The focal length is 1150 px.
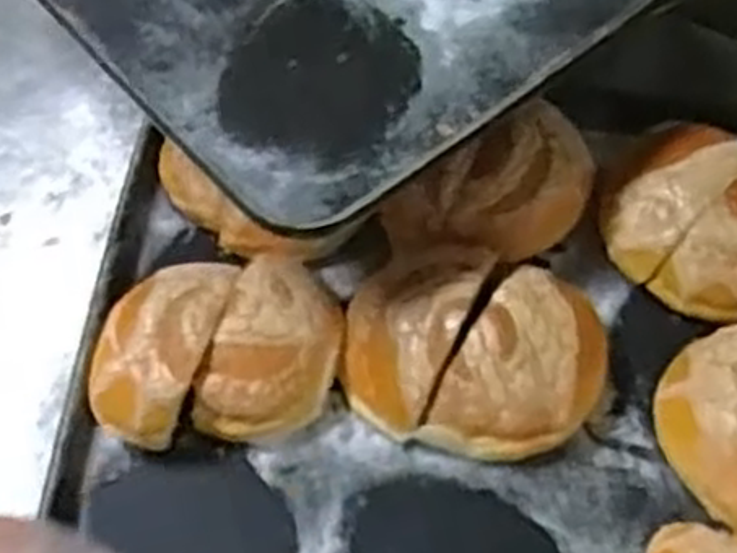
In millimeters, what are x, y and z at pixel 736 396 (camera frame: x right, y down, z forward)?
(192, 61, 646)

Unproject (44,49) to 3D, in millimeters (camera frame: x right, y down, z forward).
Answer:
(-233, -162, 800)

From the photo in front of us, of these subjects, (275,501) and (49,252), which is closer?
(275,501)

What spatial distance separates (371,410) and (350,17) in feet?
0.780

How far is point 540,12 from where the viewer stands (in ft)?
2.319

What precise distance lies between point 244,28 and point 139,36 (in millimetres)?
65

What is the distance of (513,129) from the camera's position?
70.8cm

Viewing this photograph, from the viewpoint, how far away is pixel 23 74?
79.7 centimetres

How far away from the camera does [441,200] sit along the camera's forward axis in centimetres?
70.8

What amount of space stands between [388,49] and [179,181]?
155mm

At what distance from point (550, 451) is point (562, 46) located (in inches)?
9.21

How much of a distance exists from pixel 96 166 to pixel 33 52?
0.349ft

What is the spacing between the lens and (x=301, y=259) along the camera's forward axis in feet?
2.405

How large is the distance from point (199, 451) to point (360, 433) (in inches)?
3.72

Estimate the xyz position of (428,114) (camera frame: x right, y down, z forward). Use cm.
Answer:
(3.4, -9.3, 66.5)

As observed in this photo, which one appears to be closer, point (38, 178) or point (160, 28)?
point (160, 28)

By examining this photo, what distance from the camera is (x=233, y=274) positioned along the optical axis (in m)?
0.690

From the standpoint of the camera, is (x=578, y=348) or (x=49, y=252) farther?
(x=49, y=252)

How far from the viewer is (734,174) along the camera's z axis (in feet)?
2.327

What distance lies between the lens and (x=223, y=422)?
2.176 ft

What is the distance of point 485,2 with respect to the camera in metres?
0.710
